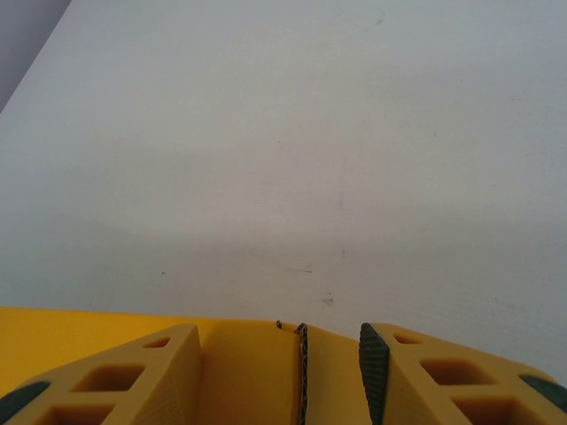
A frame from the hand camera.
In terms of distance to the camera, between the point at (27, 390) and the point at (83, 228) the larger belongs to the point at (83, 228).
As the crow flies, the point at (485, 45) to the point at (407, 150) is 8.4 cm.
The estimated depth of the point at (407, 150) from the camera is 20.4 cm.
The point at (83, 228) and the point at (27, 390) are 27.6 cm apart.
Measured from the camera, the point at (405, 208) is 19.0 cm away.
